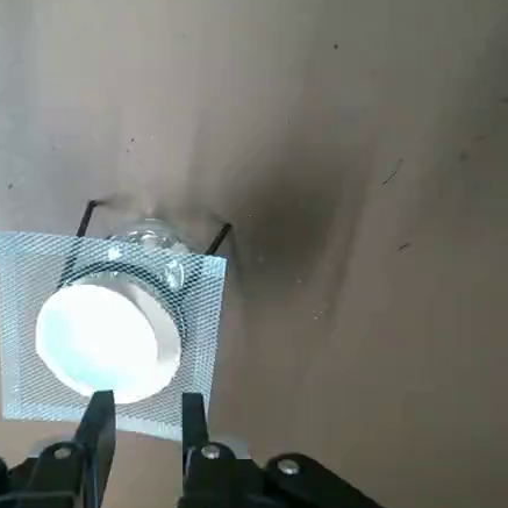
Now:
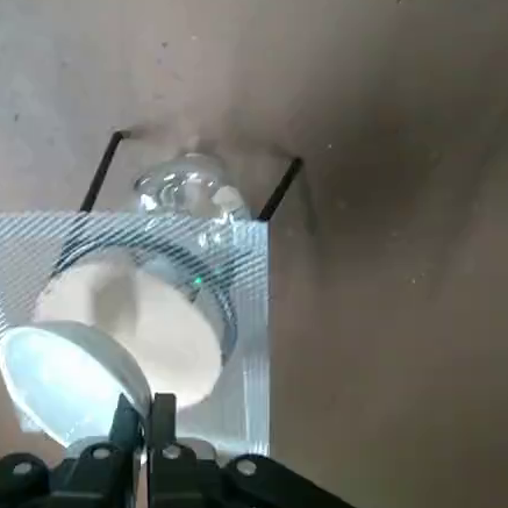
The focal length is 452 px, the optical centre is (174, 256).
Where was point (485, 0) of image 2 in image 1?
[340, 127]
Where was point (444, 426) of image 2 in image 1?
[349, 446]
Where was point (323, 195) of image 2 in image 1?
[247, 252]
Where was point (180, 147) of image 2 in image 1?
[141, 213]
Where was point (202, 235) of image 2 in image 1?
[169, 257]
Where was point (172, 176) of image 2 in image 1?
[135, 232]
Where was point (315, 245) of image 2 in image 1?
[242, 291]
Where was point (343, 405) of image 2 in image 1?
[269, 432]
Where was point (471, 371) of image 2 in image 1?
[363, 393]
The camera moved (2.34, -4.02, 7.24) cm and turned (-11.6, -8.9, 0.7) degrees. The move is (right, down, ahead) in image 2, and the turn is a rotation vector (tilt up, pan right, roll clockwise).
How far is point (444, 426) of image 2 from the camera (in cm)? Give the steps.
Same point in image 1: (349, 446)
Lens distortion: small
Without the rotation = (349, 446) rotated by (11.6, 8.9, -0.7) degrees = (423, 353)
Parallax in y = 353 - 426 = -73 px
Pixels from centre = 353 - 256 = 97 px
Depth = (focal length * move down - pixels from centre * move ahead) / parallax = (452 * (-4.02) - 97 * 7.24) / (-73) = (-1817.04 - 702.28) / (-73) = -2519.32 / (-73) = 34.5 cm
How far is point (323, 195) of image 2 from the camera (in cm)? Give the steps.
Same point in image 1: (247, 252)
Lens distortion: small
Without the rotation = (247, 252) rotated by (11.6, 8.9, -0.7) degrees = (324, 155)
Parallax in y = 155 - 195 = -40 px
Pixels from centre = 155 - 256 = -101 px
Depth = (focal length * move down - pixels from centre * move ahead) / parallax = (452 * (-4.02) - (-101) * 7.24) / (-40) = (-1817.04 - (-731.24)) / (-40) = -1085.8 / (-40) = 27.1 cm
